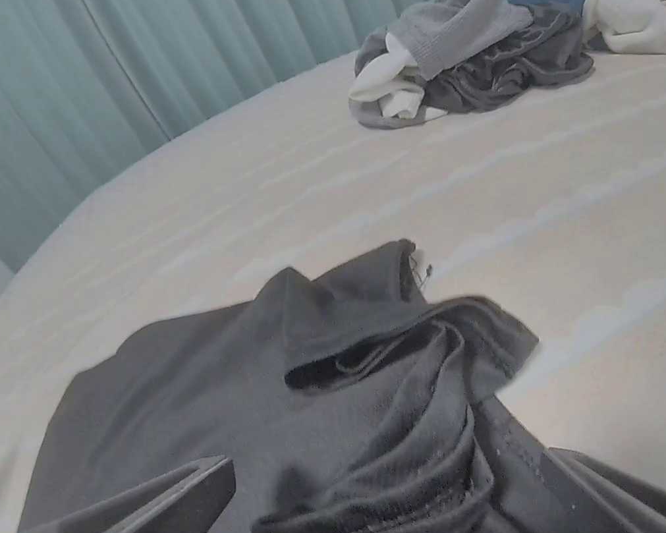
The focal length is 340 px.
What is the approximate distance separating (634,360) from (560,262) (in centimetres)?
6.2

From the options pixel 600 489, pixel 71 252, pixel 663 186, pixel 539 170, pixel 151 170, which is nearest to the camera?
pixel 600 489

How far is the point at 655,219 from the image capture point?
0.442 ft

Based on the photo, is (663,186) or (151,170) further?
(151,170)

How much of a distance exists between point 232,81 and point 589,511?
1741 millimetres

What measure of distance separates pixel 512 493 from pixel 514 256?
0.116 meters

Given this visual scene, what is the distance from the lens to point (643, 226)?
136mm

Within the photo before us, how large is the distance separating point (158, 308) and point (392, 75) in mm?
312

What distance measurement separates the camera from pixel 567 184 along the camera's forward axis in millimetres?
183

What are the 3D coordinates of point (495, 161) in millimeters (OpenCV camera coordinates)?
(119, -80, 232)

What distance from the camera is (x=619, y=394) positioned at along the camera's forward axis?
0.092 m

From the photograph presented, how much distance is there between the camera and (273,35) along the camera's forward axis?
4.403ft

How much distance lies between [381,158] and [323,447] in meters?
0.258

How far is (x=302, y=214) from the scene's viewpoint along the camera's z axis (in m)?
0.287

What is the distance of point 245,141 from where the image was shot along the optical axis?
602 mm

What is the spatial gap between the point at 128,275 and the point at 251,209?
173 mm

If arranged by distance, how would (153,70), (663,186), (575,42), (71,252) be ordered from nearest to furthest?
(663,186) → (575,42) → (71,252) → (153,70)

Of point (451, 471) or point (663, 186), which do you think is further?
point (663, 186)

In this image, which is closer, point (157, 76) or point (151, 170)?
point (151, 170)

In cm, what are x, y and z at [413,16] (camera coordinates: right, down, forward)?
(7.2, -24.6, 28.9)

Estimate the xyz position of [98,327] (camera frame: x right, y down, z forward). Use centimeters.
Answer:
(-24.1, 5.8, 31.5)

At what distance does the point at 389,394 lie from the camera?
0.401 ft

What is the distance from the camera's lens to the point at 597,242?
0.469 feet
